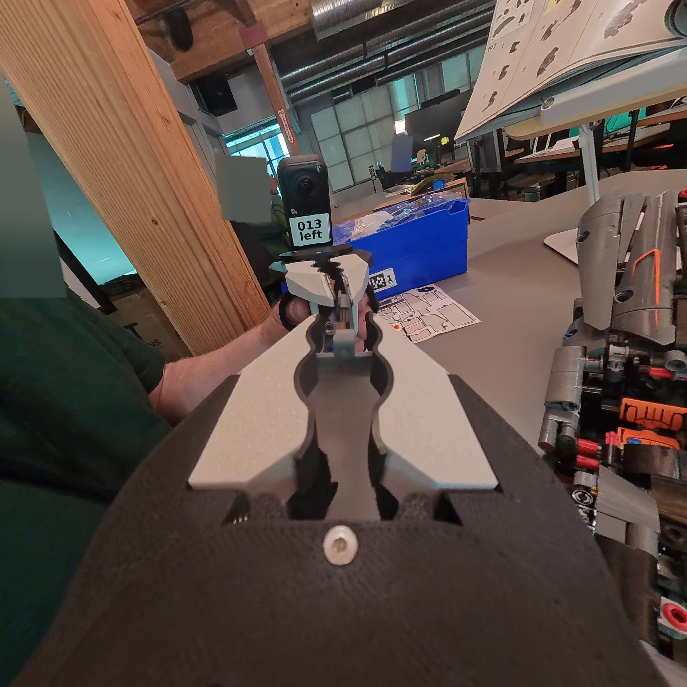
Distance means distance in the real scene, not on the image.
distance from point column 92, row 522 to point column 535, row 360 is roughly 36.2 cm
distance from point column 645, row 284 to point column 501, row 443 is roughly 17.4 cm
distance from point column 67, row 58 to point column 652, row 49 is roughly 73.4 cm
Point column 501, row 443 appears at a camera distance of 7.2 cm.
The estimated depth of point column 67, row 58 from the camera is 44.5 cm.
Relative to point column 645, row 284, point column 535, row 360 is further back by 8.4 cm.
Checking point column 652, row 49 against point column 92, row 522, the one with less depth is point column 92, row 522.
